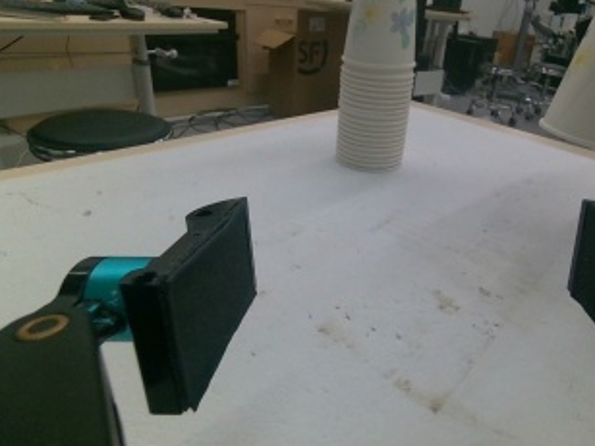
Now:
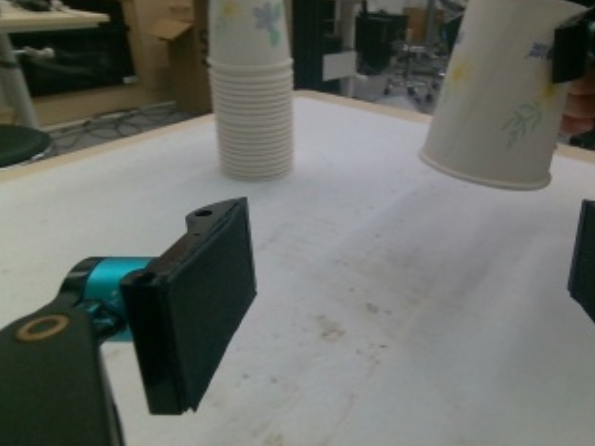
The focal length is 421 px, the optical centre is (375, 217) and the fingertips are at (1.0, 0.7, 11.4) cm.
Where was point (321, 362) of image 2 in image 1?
[440, 328]
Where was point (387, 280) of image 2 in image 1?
[496, 270]
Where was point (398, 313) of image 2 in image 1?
[509, 300]
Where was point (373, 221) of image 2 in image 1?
[480, 217]
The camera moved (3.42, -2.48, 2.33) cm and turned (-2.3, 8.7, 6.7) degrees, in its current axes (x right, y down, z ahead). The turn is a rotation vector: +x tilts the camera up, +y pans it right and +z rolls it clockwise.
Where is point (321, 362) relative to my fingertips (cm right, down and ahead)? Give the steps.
Match in image 1: (440, 328)
Lens distortion: small
With the camera's turn undone = (440, 328) rotated by (2.3, -8.7, -6.7) degrees = (387, 304)
Disparity in x = 387 - 321 = 66 px
Pixels from centre = 387 - 375 = 12 px
Depth = (focal length * move right - pixels from centre * move ahead) / disparity = (421 * 3.42 - 12 * 2.33) / 66 = (1439.82 - 27.96) / 66 = 1411.86 / 66 = 21.4 cm
Right of the camera = (x - centre x) * depth / focal length = (321 - 375) * 21.4 / 421 = -2.7 cm
Down from the camera = (y - centre y) * depth / focal length = (362 - 217) * 21.4 / 421 = 7.4 cm
From the fingertips = (right, down, depth) - fingertips = (-2.7, 7.4, 21.4) - (1.0, 0.7, 11.4) = (-3.7, 6.7, 10.0) cm
If I closed now, would that point be between the fingertips? no
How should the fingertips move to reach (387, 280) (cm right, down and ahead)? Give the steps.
Match in image 1: (496, 270)
Lens distortion: small
With the camera's turn undone = (496, 270) rotated by (2.3, -8.7, -6.7) degrees = (433, 241)
Disparity in x = 433 - 387 = 46 px
Pixels from centre = 433 - 375 = 58 px
Depth = (focal length * move right - pixels from centre * move ahead) / disparity = (421 * 3.42 - 58 * 2.33) / 46 = (1439.82 - 135.14) / 46 = 1304.68 / 46 = 28.4 cm
Right of the camera = (x - centre x) * depth / focal length = (387 - 375) * 28.4 / 421 = 0.8 cm
Down from the camera = (y - centre y) * depth / focal length = (280 - 217) * 28.4 / 421 = 4.2 cm
From the fingertips = (right, down, depth) - fingertips = (0.8, 4.2, 28.4) - (1.0, 0.7, 11.4) = (-0.2, 3.5, 17.0) cm
If I closed now, would that point be between the fingertips? no
